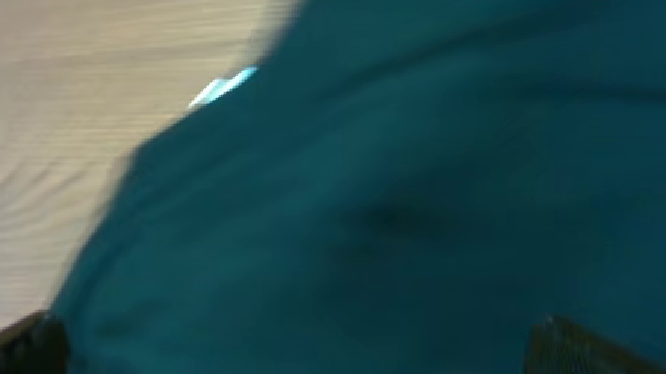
**Question:** How deep is the dark fabric located at (489,155) relative to the fingertips, in the gripper's pointing direction (cm)? A rough figure will do. Just the number.
**Answer:** 19

**Question:** For alignment with the dark fabric located at (489,155), would you move the gripper left or right?
**Answer:** right

